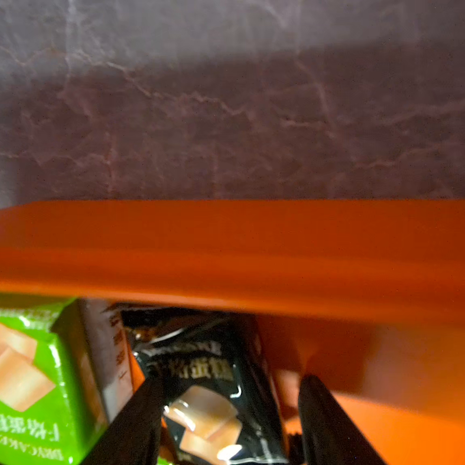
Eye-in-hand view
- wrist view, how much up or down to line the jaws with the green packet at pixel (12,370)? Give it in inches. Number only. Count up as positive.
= 0.6
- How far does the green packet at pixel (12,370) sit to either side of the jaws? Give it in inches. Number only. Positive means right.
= -2.7
